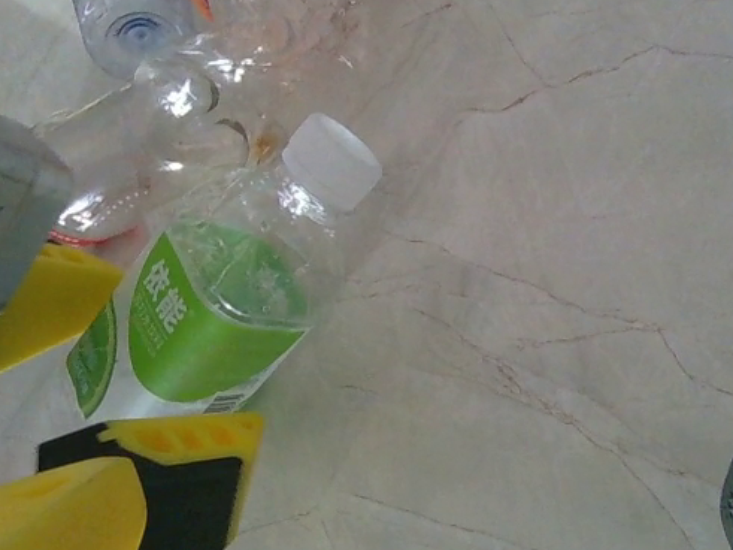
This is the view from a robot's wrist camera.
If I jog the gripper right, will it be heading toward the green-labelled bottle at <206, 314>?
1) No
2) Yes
1
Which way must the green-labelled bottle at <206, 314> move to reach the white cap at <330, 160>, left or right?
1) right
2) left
1
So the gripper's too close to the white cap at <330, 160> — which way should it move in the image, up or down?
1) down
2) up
1
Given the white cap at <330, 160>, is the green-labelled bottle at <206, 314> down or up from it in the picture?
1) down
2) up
1
